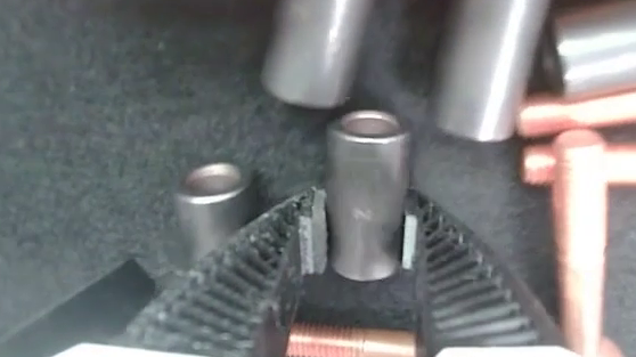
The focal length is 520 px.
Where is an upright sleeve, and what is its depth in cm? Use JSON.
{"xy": [368, 168], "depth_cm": 11.0}
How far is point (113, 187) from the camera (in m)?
0.148
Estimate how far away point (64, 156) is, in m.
0.145
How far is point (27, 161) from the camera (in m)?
0.147
